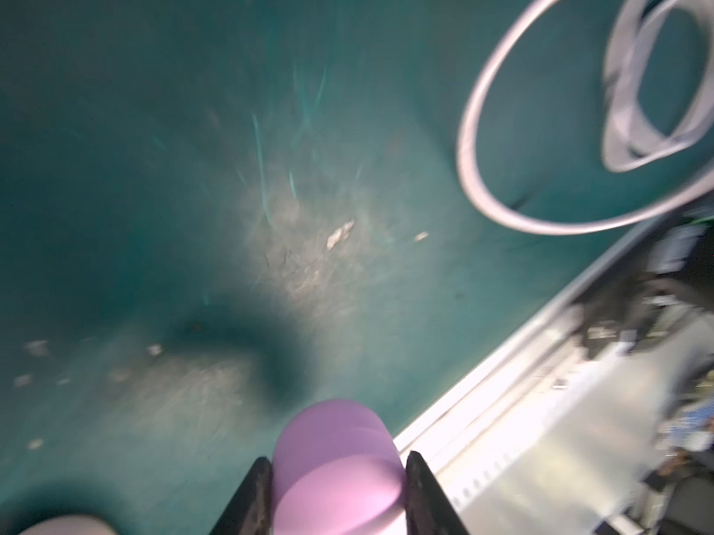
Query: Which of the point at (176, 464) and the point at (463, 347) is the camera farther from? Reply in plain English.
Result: That's the point at (463, 347).
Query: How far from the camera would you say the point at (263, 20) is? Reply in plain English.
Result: I'd say 9.2 cm.
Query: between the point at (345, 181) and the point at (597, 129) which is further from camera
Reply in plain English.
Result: My answer is the point at (597, 129).
